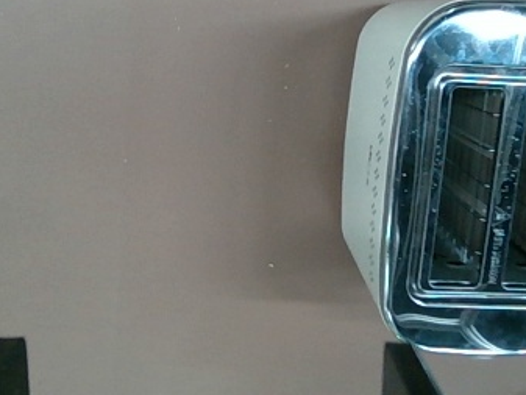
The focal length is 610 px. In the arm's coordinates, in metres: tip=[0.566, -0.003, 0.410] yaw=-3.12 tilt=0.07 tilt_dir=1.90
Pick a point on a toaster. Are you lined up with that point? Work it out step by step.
Toaster: pixel (487, 105)
Going straight down, the gripper lands at: (225, 120)
Error right in the picture ≈ 0.180 m
Error up in the picture ≈ 0.031 m
Picture right, in the arm's axes = (cos(yaw), sin(yaw)) = (cos(-3.12), sin(-3.12)) = (-1.000, -0.022)
Picture up, in the arm's axes = (-sin(yaw), cos(yaw)) = (0.022, -1.000)
Move = error right × picture right + error up × picture up = 0.180 × (-1.000, -0.022) + 0.031 × (0.022, -1.000) = (-0.179, -0.035) m
New position = tip + move = (0.566, -0.003) + (-0.179, -0.035) = (0.387, -0.038) m
Distance to move = √((-0.179)² + (-0.035)²) = 0.182 m
Lined up (within 0.02 m)? 0.182 ≥ 0.02, so no
